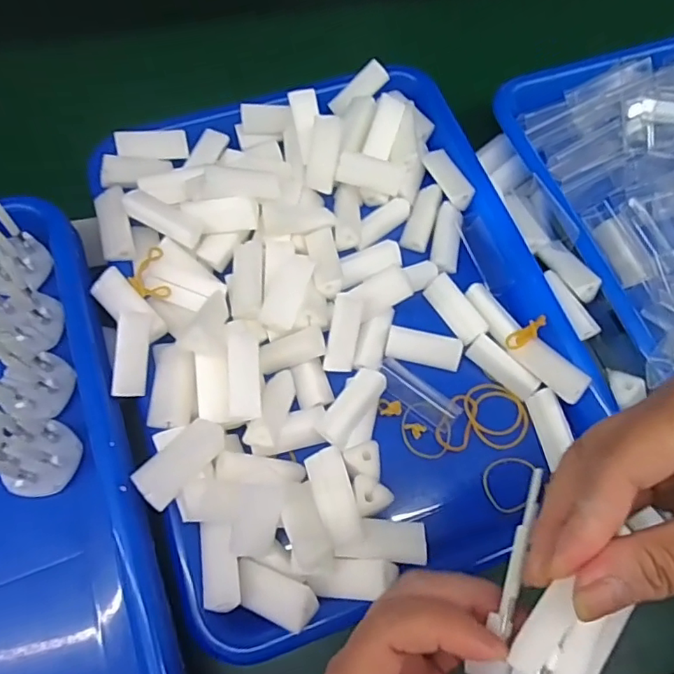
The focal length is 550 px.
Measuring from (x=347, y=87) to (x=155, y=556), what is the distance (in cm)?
32.5

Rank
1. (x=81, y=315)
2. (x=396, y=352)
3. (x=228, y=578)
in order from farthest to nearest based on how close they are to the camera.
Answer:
(x=396, y=352) → (x=81, y=315) → (x=228, y=578)

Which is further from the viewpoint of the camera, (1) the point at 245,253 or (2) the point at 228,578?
(1) the point at 245,253

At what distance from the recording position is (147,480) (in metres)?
0.257

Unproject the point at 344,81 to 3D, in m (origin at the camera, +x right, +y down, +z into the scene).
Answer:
(0.005, -0.186, 0.397)

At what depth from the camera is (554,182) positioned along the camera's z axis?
0.360 metres

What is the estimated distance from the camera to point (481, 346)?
336 millimetres

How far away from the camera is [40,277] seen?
0.328 metres

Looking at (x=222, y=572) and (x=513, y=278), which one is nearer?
(x=222, y=572)

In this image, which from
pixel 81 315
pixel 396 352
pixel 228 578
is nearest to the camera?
pixel 228 578

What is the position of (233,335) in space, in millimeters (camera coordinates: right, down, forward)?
(-55, -1, 291)

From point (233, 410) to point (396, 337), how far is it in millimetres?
114

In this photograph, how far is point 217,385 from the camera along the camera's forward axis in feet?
0.955

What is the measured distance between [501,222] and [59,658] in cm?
34.0

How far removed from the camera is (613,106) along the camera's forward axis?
14.99 inches

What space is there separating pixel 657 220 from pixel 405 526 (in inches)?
10.31

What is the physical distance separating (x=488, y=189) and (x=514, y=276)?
6.2 centimetres

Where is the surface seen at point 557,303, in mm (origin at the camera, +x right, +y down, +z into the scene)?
(134, -20, 329)

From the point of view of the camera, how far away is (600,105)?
0.385m

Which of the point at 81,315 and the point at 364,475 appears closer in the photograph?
the point at 364,475

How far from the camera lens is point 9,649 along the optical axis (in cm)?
26.0

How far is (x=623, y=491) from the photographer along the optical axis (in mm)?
170

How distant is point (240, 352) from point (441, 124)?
223 mm
